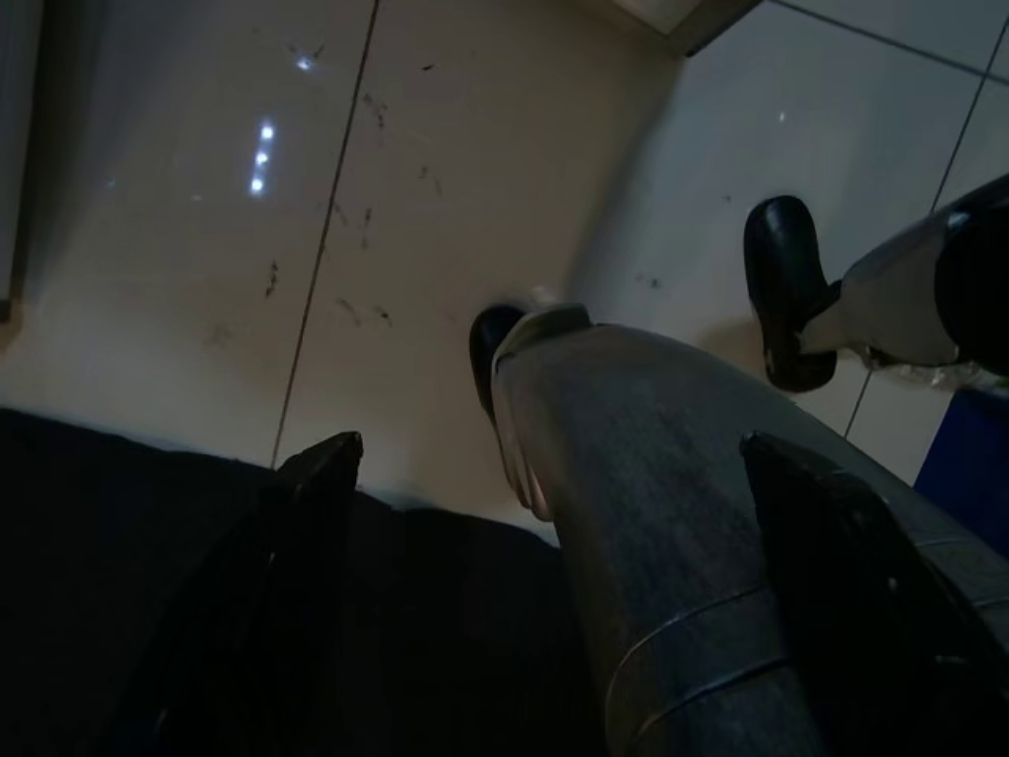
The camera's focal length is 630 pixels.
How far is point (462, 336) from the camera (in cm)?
61.6
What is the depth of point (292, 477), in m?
0.093
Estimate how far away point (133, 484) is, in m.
0.588
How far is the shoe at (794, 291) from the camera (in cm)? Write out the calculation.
Real size ~ 19.0 cm
Edges: (774, 199), (816, 387)
Apparent size = sqrt((816 - 774)**2 + (387 - 199)**2) = 193 px
Depth = focal length * real size / apparent size = 630 * 19.0 / 193 = 62.0 cm
